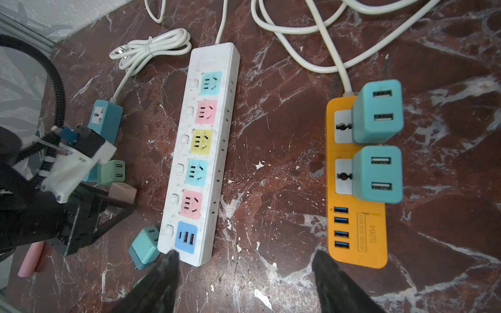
Question: If the robot clears objects from left to right in the image, which does it pick first, the white power strip at column 199, row 160 or the orange power strip at column 357, row 246?
Answer: The white power strip.

Question: Suppose a detector swapped the horizontal pixel positions of the white power strip at column 199, row 160 and the teal plug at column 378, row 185, with x growing rightward. Would the x-value it gives the white power strip at column 199, row 160 be too small or too large?
Answer: Too large.

Question: If the teal plug were removed, would the number of items to the right of the gripper, from the camera's view, go down?
Answer: Yes.

Question: After the wrist spins the camera 180 degrees about its viewing axis, where does the orange power strip at column 357, row 246 appear, left or right?
Answer: Left.

